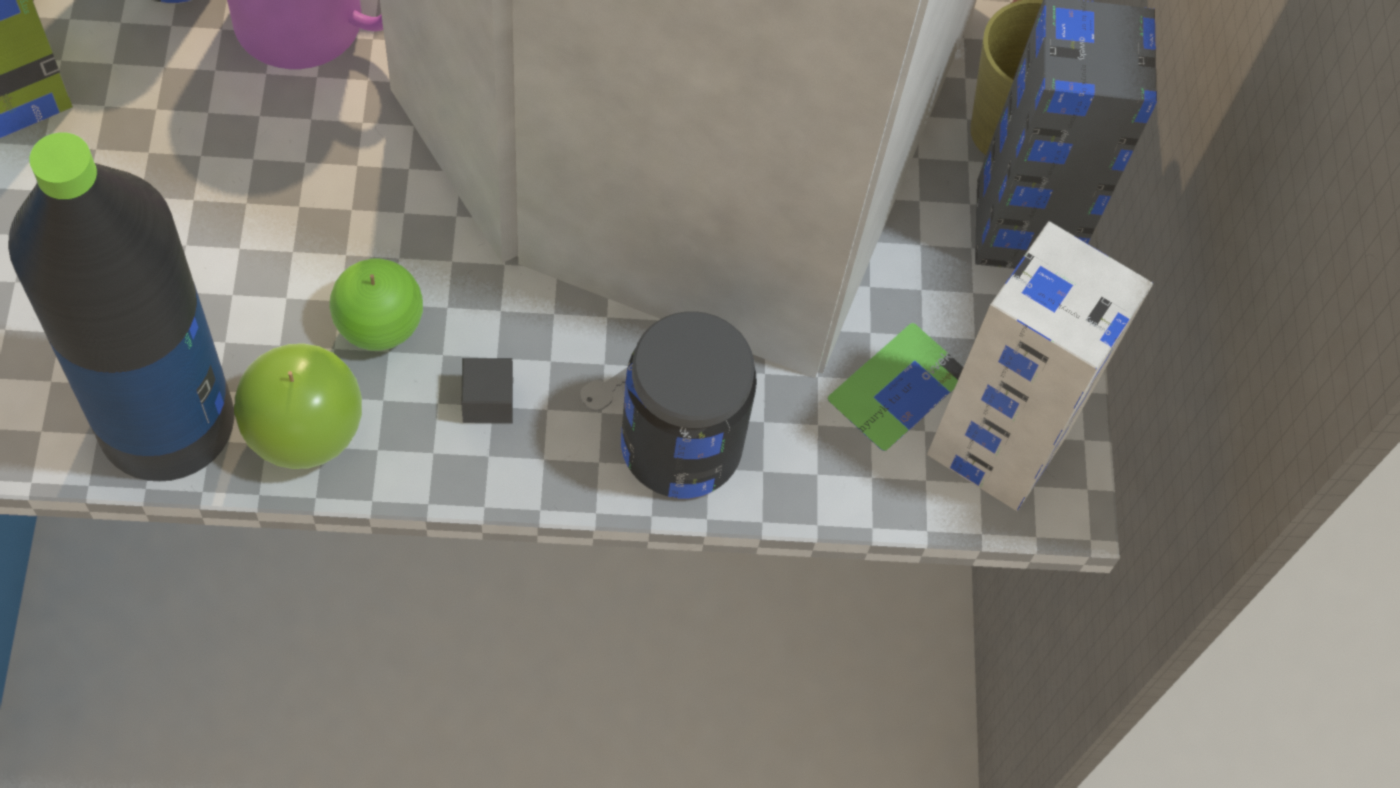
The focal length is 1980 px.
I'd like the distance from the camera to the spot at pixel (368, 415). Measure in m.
approx. 1.29 meters
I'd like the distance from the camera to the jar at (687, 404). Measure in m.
approx. 1.18 meters
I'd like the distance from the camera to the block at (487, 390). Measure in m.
approx. 1.27 meters
